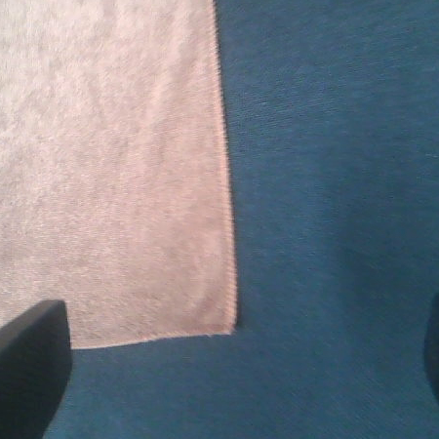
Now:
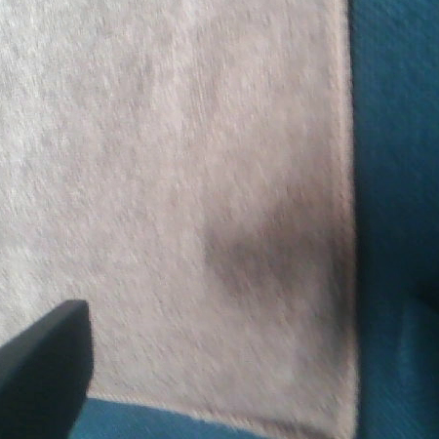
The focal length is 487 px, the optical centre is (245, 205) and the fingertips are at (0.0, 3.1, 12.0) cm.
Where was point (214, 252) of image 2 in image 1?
[160, 236]
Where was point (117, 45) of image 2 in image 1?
[109, 133]
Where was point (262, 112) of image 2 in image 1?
[186, 161]
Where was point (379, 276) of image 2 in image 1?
[244, 233]
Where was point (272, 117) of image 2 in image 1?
[191, 163]
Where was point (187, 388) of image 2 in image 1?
[140, 326]
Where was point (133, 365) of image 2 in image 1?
[103, 321]
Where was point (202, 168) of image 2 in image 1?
[154, 192]
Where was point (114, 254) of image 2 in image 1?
[96, 250]
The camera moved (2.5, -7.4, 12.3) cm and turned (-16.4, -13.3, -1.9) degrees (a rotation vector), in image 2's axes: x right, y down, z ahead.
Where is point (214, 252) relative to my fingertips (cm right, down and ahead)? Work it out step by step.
Same point in image 1: (160, 236)
Lens distortion: small
With the camera's turn undone = (160, 236) rotated by (16.4, 13.3, 1.9) degrees = (275, 94)
Parallax in y = 94 - 252 = -158 px
Pixels from centre = 94 - 205 = -111 px
Depth = (focal length * move down - pixels from centre * move ahead) / parallax = (487 * (-7.4) - (-111) * 12.3) / (-158) = (-3603.8 - (-1365.3)) / (-158) = -2238.5 / (-158) = 14.2 cm
Right of the camera = (x - centre x) * depth / focal length = (214 - 245) * 14.2 / 487 = -0.9 cm
Down from the camera = (y - centre y) * depth / focal length = (252 - 205) * 14.2 / 487 = 1.4 cm
From the fingertips = (right, down, depth) - fingertips = (-0.9, 1.4, 14.2) - (0.0, 3.1, 12.0) = (-0.9, -1.7, 2.2) cm
Would the fingertips close on that exact spot? no
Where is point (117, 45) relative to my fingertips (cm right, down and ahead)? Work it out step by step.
Same point in image 1: (109, 133)
Lens distortion: small
With the camera's turn undone = (109, 133) rotated by (16.4, 13.3, 1.9) degrees = (224, -18)
Parallax in x = 224 - 117 = 107 px
Pixels from centre = 224 - 245 = -21 px
Depth = (focal length * move right - pixels from centre * move ahead) / parallax = (487 * 2.5 - (-21) * 12.3) / 107 = (1217.5 - (-258.3)) / 107 = 1475.8 / 107 = 13.8 cm
Right of the camera = (x - centre x) * depth / focal length = (117 - 245) * 13.8 / 487 = -3.6 cm
Down from the camera = (y - centre y) * depth / focal length = (45 - 205) * 13.8 / 487 = -4.5 cm
From the fingertips = (right, down, depth) - fingertips = (-3.6, -4.5, 13.8) - (0.0, 3.1, 12.0) = (-3.6, -7.6, 1.8) cm
Would the fingertips close on that exact spot? no
